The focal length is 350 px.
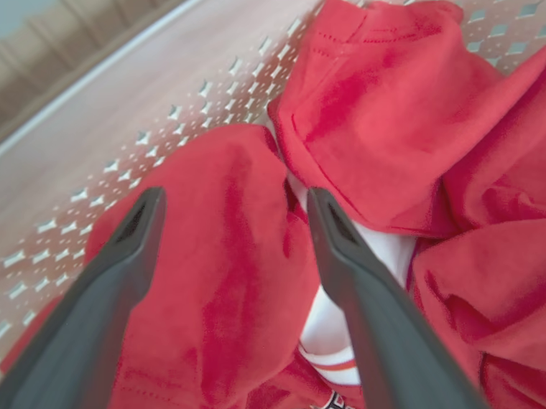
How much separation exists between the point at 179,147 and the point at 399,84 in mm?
78

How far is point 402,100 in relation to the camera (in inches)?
4.97

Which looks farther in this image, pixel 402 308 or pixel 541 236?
pixel 541 236

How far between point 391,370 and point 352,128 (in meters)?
0.076

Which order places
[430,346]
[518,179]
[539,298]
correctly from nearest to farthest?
[430,346] → [539,298] → [518,179]

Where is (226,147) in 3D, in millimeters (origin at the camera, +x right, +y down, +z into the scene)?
(-16, -20, 119)

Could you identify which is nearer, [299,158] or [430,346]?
[430,346]

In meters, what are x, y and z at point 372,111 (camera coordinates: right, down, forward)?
(0.033, -0.031, 0.122)

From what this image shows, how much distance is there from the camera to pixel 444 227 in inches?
5.82

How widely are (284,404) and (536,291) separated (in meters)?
0.104

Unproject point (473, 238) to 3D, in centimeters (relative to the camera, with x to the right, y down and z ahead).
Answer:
(6.7, 1.1, 12.9)

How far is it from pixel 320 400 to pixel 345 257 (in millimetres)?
92

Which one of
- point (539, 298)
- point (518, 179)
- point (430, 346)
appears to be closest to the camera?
point (430, 346)

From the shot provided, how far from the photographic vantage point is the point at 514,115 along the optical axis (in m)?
0.132

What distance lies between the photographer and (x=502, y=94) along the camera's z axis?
12.4 centimetres

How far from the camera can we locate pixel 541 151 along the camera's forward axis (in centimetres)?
13.5

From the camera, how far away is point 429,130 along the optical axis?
0.128 metres

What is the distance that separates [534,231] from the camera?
118mm

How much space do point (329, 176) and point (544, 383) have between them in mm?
97

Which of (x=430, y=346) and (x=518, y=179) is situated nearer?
(x=430, y=346)

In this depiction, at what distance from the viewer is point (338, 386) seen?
0.146 metres

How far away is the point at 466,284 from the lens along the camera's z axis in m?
0.127

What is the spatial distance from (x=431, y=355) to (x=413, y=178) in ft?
0.225
